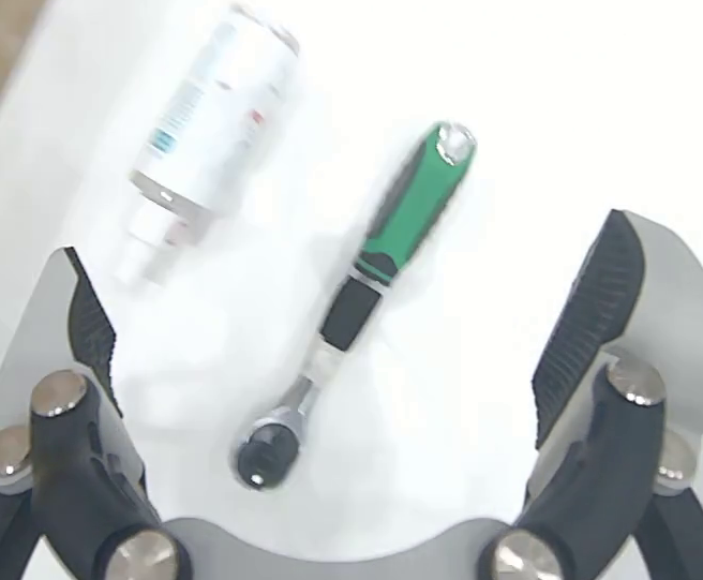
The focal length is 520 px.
What's the depth to point (586, 158), in m? Just the number.
0.269
Estimate the camera's range to the ratchet at (412, 205). In m, please. Just the number.
0.245
Straight-line distance, the ratchet at (412, 205) to point (464, 142), in m? Just the number.
0.040
